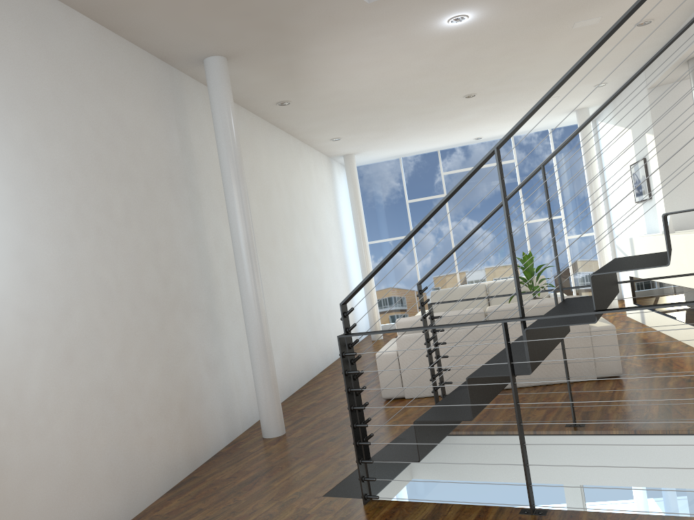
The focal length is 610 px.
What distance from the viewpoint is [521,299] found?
223 centimetres

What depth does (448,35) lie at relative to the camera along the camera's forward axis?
409 centimetres

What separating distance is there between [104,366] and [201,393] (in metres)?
0.92

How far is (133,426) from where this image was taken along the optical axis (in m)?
2.86

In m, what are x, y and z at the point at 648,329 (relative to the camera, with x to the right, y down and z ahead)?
(2.75, 0.63, 5.55)

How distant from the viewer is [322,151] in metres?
7.36

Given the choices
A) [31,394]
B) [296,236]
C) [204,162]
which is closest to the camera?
[31,394]

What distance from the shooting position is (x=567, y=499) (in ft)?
12.7

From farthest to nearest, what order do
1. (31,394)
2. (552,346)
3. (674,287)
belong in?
(674,287) → (552,346) → (31,394)

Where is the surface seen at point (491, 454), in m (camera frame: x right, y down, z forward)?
(0.77, 1.04, 3.23)

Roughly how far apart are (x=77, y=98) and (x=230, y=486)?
1995mm

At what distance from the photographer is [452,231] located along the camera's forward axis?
8.59m

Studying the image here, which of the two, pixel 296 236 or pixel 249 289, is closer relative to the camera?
pixel 249 289

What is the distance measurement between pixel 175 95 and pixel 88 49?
86cm

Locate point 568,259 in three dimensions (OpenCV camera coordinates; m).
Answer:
(3.00, -0.01, 8.25)

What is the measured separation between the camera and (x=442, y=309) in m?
6.82

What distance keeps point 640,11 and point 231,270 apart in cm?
333

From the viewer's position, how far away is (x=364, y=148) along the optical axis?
7556 mm

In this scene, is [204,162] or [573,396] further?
[204,162]

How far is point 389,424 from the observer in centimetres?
368

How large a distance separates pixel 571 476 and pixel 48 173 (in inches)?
111

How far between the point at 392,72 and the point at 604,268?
2.92m

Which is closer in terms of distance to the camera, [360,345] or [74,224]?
[74,224]
